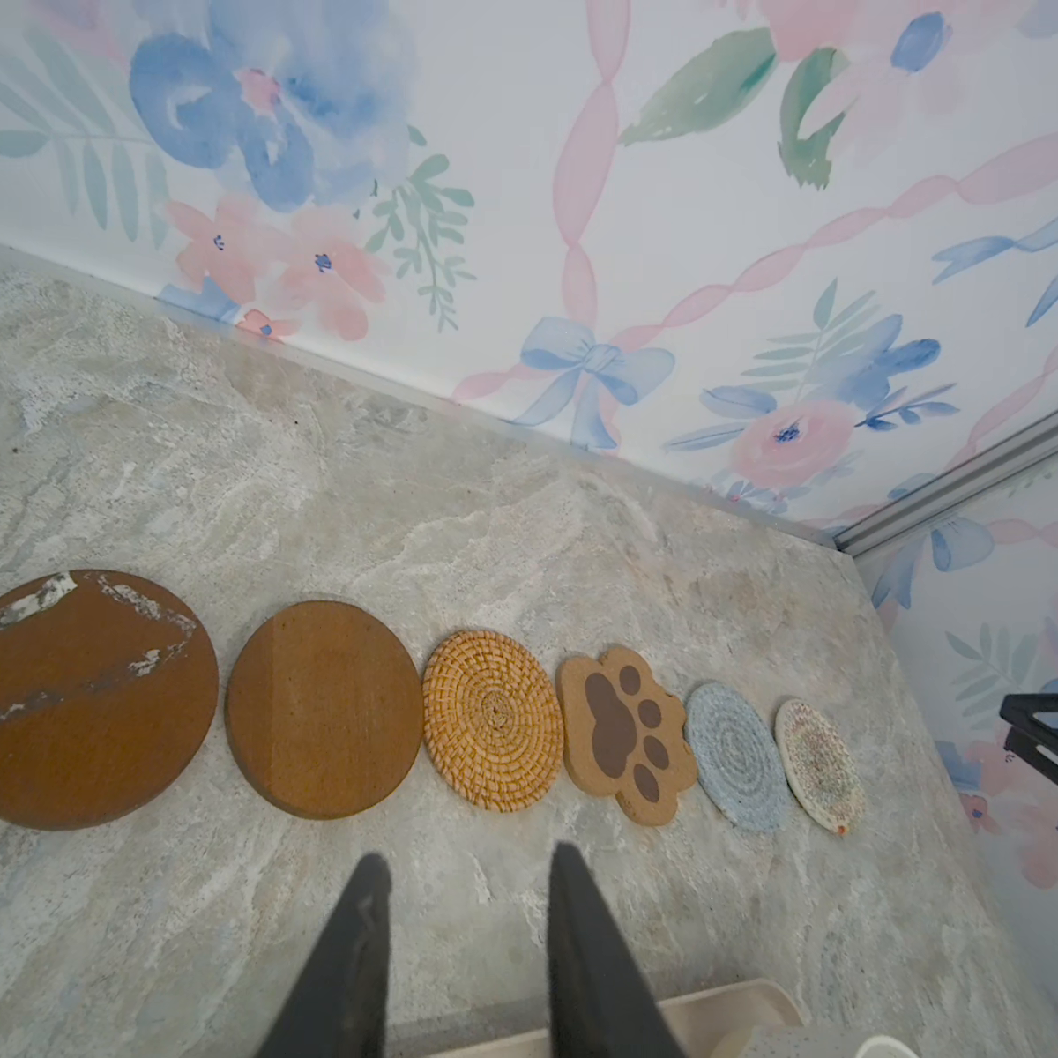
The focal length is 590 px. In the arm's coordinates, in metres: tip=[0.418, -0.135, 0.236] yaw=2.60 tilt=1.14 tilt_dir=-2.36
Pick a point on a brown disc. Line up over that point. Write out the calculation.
Brown disc: pixel (76, 697)
Spot straight below the gripper: (206, 958)
Error right in the picture ≈ -0.078 m
Error up in the picture ≈ 0.089 m
Picture right, in the arm's axes = (cos(yaw), sin(yaw)) = (cos(2.60), sin(2.60)) = (-0.857, 0.516)
Picture up, in the arm's axes = (-sin(yaw), cos(yaw)) = (-0.516, -0.857)
Move = error right · picture right + error up · picture up = -0.078 · (-0.857, 0.516) + 0.089 · (-0.516, -0.857) = (0.021, -0.117) m
Goal = tip + move = (0.418, -0.135) + (0.021, -0.117) = (0.439, -0.252) m
Distance to move = √(0.021² + (-0.117)²) = 0.119 m
Lined up before the move (within 0.02 m)? 0.119 ≥ 0.02, so no
